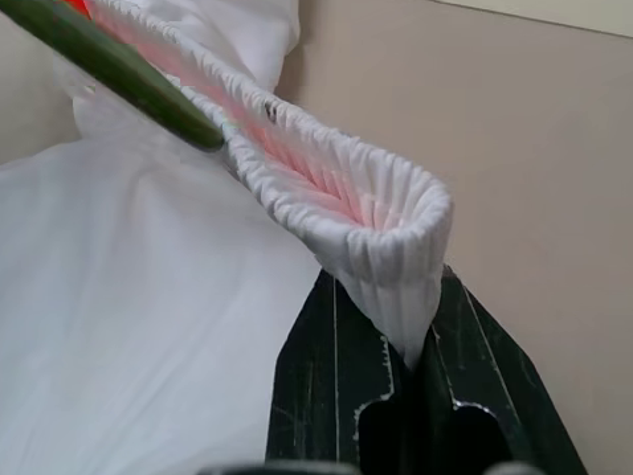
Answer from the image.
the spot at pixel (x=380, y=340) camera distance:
6 centimetres.
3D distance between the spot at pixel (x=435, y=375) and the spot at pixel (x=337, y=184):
3 centimetres.
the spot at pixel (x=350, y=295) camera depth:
7 centimetres.
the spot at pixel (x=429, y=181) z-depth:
7 centimetres.
